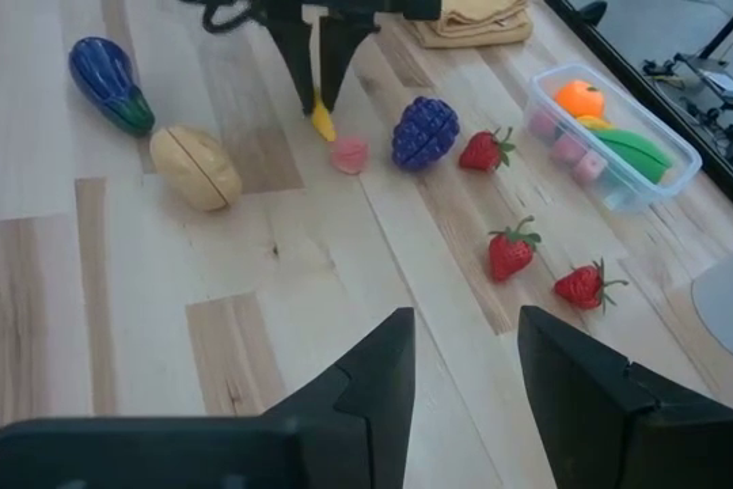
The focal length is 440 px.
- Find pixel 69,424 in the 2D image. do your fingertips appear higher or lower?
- Higher
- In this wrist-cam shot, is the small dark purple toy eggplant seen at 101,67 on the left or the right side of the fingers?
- Left
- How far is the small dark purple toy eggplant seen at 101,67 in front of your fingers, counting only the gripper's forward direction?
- 211 mm
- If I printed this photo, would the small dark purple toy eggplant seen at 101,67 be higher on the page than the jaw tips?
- Yes
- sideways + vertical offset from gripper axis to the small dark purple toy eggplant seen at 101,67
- 222 mm to the left / 65 mm up
